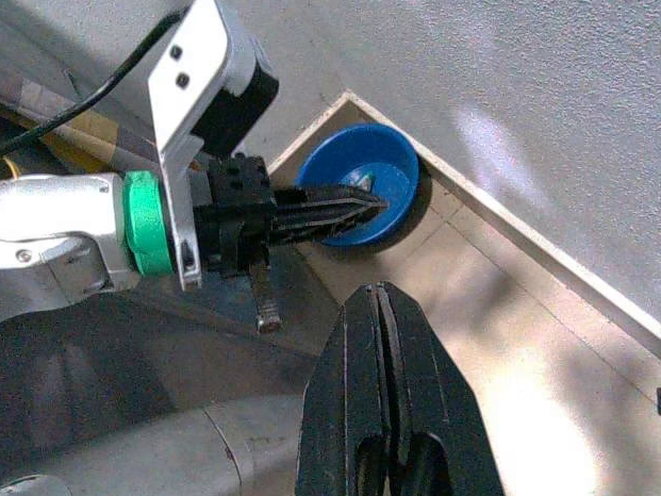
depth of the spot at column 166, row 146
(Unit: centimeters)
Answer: 17.0 centimeters.
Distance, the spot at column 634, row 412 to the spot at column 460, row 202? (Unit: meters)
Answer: 0.473 meters.
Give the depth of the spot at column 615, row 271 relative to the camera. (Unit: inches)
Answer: 21.9 inches.
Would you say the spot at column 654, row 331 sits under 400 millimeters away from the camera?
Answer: No.
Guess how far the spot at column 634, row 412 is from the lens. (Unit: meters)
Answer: 0.658 meters.
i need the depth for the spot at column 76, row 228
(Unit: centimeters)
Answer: 19.9 centimeters.
